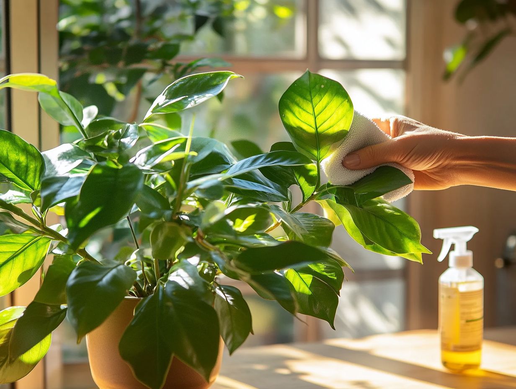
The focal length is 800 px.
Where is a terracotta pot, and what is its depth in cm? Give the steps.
Location: (120, 369)
Edges: (86, 338), (210, 386)
Span in the image = √((210 - 86)² + (386 - 338)²) = 133 px
Real span ≈ 17.9 cm
Distance from the camera = focal length · real span / span in the image = 800 · 17.9 / 133 = 107.7 cm
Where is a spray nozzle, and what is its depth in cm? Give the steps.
Location: (455, 239)
Edges: (437, 258), (478, 229)
Span in the image = √((478 - 437)² + (258 - 229)²) = 50 px
Real span ≈ 8.8 cm
Distance from the camera = focal length · real span / span in the image = 800 · 8.8 / 50 = 140.8 cm
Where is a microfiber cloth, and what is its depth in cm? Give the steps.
Location: (354, 143)
Edges: (344, 140), (404, 196)
Span in the image = √((404 - 344)² + (196 - 140)²) = 82 px
Real span ≈ 11.5 cm
Distance from the camera = focal length · real span / span in the image = 800 · 11.5 / 82 = 112.2 cm
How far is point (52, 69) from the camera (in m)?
1.511
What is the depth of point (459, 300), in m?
1.392
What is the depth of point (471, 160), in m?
1.270
